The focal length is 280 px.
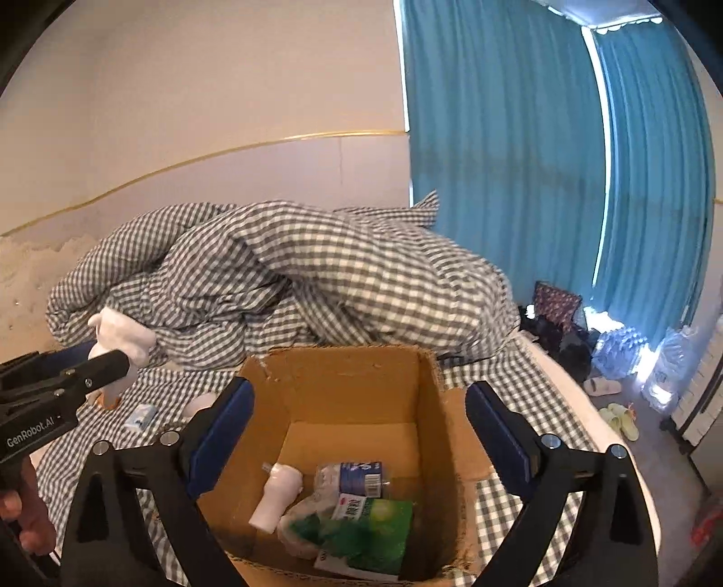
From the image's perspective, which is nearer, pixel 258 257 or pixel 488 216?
pixel 258 257

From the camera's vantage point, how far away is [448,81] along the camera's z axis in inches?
42.23

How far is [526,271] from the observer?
161.1cm

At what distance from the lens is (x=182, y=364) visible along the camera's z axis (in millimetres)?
565

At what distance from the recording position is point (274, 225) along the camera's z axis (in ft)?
1.387

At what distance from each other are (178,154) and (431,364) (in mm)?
1584

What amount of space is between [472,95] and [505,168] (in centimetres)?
45.5

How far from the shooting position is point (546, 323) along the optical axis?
150.8cm

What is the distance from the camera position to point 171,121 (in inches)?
39.72

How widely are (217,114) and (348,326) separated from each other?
1.374 meters

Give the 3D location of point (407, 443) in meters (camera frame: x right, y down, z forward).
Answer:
(0.068, 0.210, 0.377)

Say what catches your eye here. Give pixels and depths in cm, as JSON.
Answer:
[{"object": "cardboard box", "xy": [357, 407], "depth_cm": 40.5}]

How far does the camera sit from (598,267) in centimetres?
158.9

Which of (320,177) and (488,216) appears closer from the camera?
(320,177)

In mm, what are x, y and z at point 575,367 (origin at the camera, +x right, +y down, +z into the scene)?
(1230, 368, 1226)

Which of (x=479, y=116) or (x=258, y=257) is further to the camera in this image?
(x=479, y=116)

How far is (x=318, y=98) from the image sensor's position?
1.066 m

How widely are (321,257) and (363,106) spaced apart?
1.135 m
